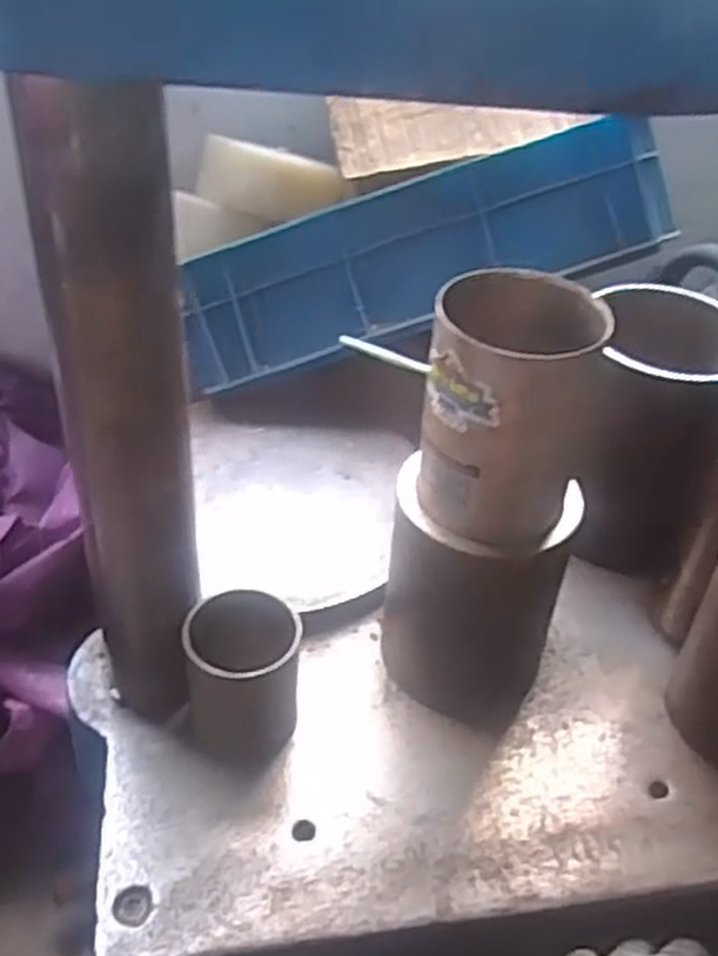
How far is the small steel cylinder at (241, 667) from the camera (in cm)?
57.4
